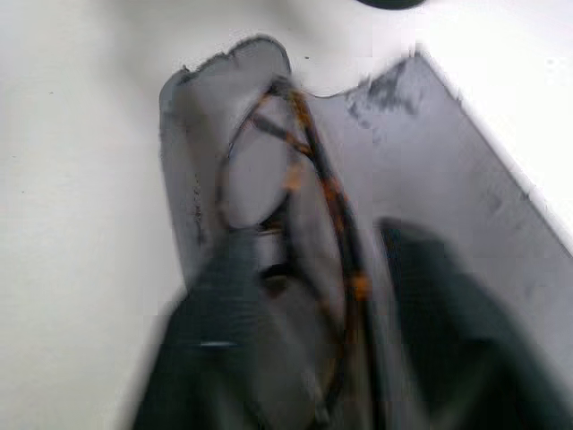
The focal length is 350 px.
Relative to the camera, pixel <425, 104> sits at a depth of 151 mm.
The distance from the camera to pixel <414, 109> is 148 mm.
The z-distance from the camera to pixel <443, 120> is 143 mm.
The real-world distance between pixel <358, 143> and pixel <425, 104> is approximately 43 mm.
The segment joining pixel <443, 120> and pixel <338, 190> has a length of 60 mm.
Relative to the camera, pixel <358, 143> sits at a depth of 133 mm.
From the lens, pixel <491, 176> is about 127 mm away.
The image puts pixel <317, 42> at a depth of 189 mm.
